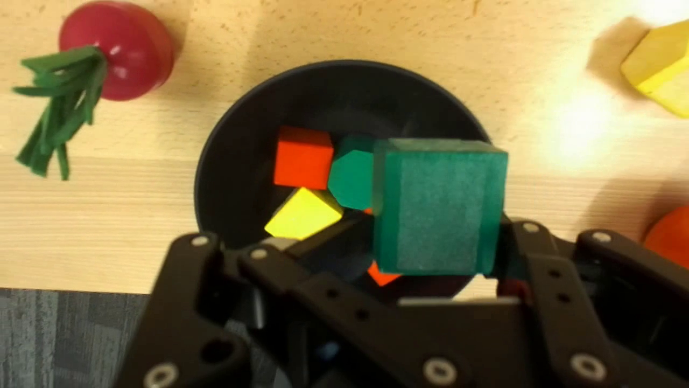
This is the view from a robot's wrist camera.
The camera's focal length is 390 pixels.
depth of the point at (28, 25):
0.240 meters
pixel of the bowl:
(344, 81)
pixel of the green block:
(438, 210)
